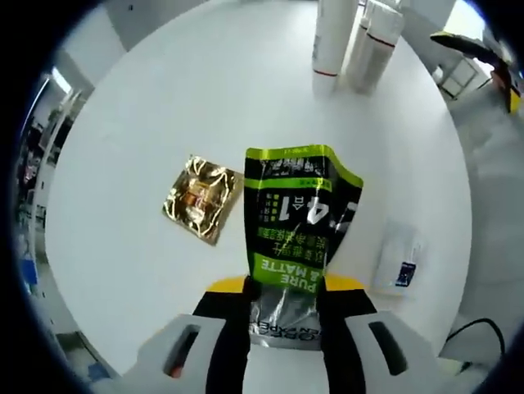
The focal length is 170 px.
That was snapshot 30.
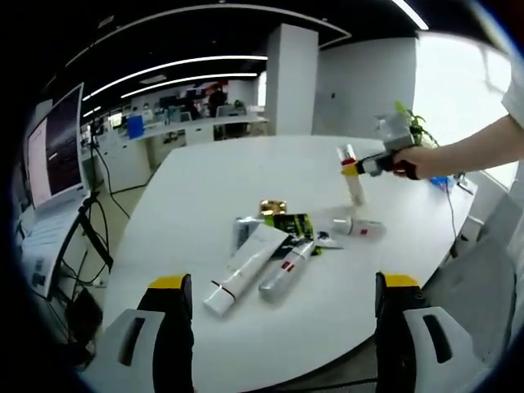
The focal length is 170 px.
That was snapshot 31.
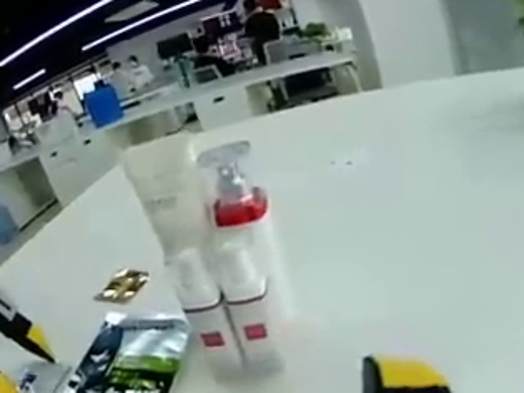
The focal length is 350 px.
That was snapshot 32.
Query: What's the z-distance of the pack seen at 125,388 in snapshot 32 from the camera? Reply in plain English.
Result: Its depth is about 10.0 inches.
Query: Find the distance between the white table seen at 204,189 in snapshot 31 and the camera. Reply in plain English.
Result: 19.2 inches or so.
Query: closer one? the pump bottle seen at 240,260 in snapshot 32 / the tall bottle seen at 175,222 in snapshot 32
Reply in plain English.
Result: The nearer one is the pump bottle.
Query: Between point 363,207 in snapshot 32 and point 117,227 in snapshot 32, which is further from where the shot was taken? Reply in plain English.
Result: That would be point 117,227 in snapshot 32.
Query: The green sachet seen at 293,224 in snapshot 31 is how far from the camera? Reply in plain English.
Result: Around 14.2 inches.
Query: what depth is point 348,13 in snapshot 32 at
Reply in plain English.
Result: I'd say 102.1 inches.
